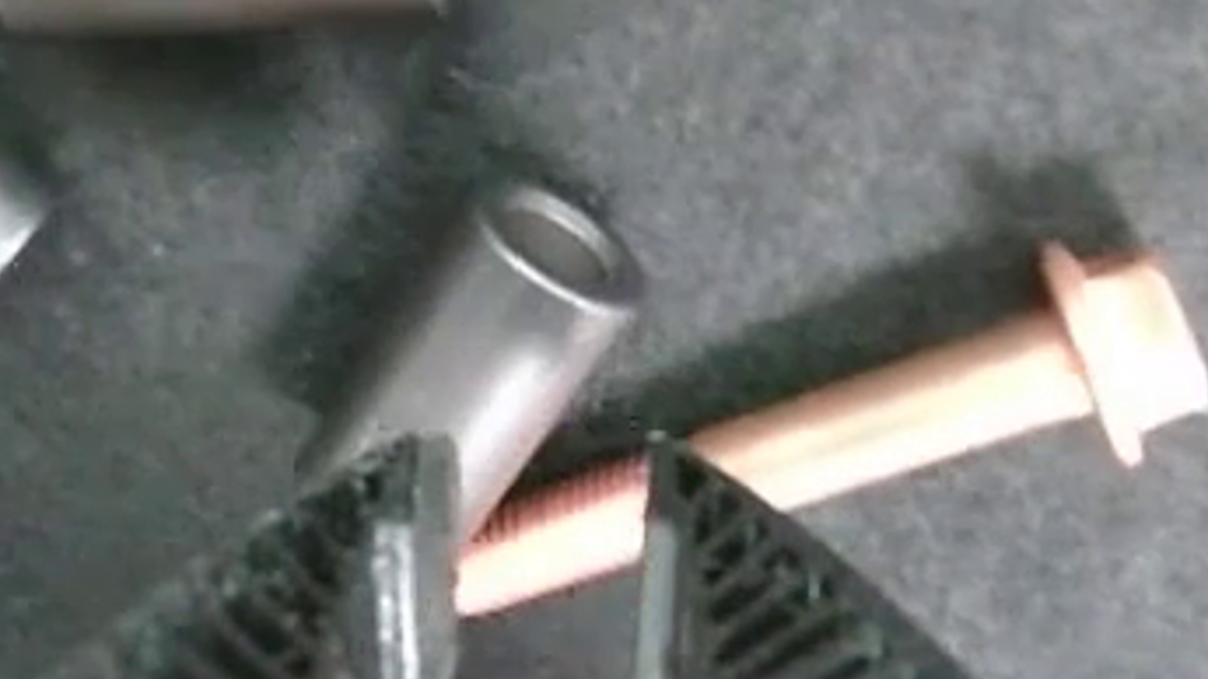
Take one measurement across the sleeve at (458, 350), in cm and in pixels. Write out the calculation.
Physical size ~ 1.8 cm
Edges: (397, 306), (559, 422)
Apparent size = sqrt((559 - 397)**2 + (422 - 306)**2) = 199 px
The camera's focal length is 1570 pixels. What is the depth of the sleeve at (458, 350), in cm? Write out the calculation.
Distance = focal length * physical size / apparent size = 1570 * 1.8 / 199 = 14.2 cm
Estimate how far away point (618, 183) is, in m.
0.14
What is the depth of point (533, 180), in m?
0.14
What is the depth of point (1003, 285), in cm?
14.8
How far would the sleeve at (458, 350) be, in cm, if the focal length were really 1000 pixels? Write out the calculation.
Distance = focal length * physical size / apparent size = 1000 * 1.8 / 199 = 9.0 cm
